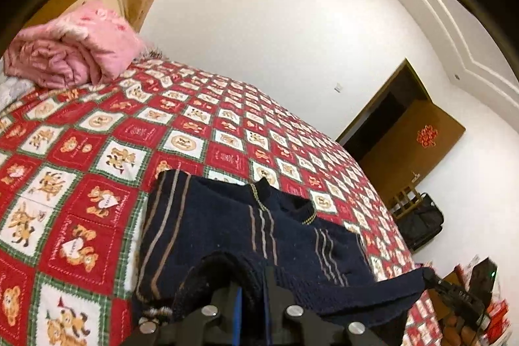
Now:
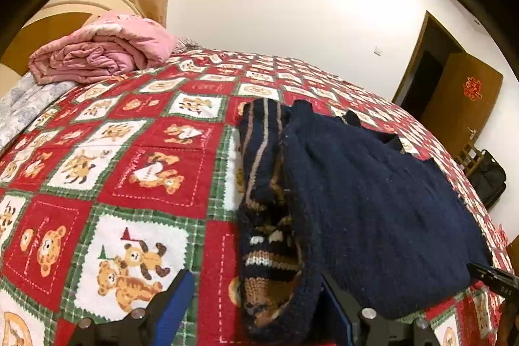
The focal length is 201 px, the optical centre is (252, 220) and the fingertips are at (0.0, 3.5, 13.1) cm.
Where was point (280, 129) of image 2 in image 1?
[182, 208]
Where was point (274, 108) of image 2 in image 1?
[182, 181]
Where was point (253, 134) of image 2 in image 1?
[154, 217]
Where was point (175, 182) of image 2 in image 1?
[92, 260]
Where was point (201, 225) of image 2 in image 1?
[109, 300]
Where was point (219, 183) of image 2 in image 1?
[123, 264]
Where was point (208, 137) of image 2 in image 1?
[121, 208]
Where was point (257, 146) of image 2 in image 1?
[154, 233]
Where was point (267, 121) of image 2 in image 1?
[172, 199]
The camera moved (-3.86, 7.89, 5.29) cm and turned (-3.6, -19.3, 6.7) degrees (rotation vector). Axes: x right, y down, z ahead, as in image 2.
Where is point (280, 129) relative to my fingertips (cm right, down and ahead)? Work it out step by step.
Match in image 1: (182, 208)
Lens distortion: too large to triangulate
Depth by eye ≈ 21.2 cm
Right of the camera ≈ 3.2 cm
Down from the camera ≈ -10.5 cm
From the fingertips = (right, down, depth) − fingertips = (3.2, -10.5, 21.2) − (0.0, 3.5, 13.1) = (3.2, -14.0, 8.1) cm
Between the fingers? no
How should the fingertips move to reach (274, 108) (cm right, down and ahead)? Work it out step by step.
Match in image 1: (182, 181)
Lens distortion: too large to triangulate
Depth by eye ≈ 22.7 cm
Right of the camera ≈ 2.8 cm
Down from the camera ≈ -14.4 cm
From the fingertips = (right, down, depth) − fingertips = (2.8, -14.4, 22.7) − (0.0, 3.5, 13.1) = (2.8, -17.9, 9.6) cm
Between the fingers? no
